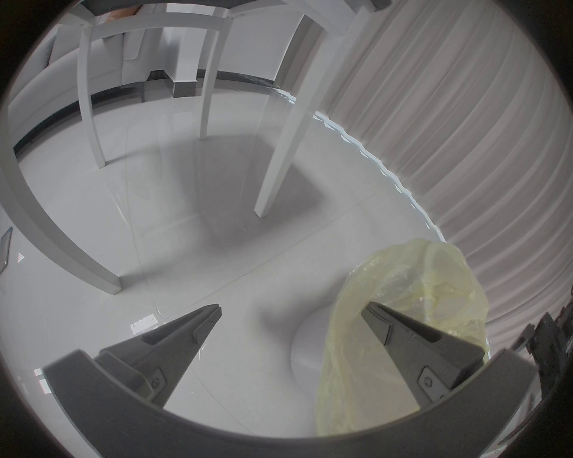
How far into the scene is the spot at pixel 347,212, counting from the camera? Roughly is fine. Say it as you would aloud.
fifty-two centimetres

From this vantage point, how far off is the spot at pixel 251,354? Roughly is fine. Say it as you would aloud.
twenty centimetres

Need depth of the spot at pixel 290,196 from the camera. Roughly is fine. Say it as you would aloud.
forty-four centimetres

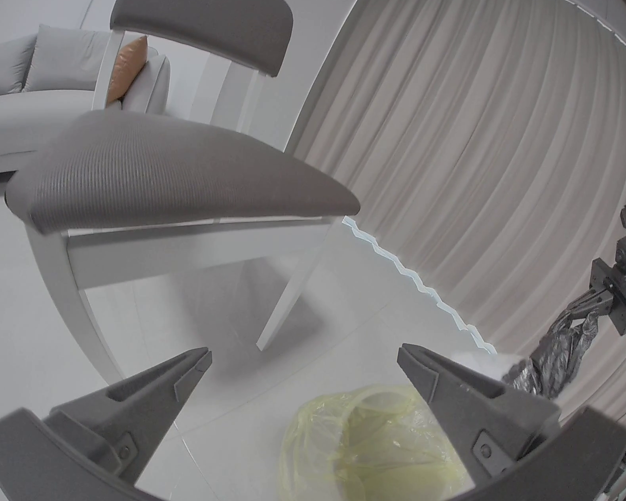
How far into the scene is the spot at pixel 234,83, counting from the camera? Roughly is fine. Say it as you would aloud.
one hundred twenty-eight centimetres

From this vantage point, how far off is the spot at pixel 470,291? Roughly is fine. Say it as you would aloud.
one hundred fourteen centimetres

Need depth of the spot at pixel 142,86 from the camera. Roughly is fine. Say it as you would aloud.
fifty centimetres

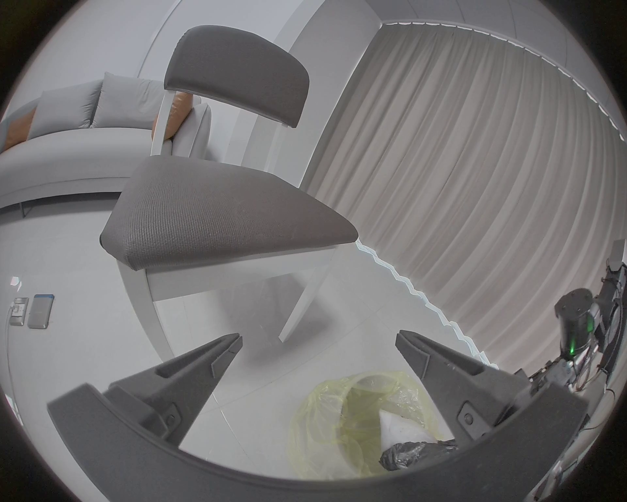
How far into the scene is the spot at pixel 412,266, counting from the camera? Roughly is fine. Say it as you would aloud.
one hundred thirty-three centimetres

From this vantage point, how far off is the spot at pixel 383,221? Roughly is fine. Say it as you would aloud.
one hundred forty-eight centimetres

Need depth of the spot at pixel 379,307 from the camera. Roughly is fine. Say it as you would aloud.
ninety-two centimetres

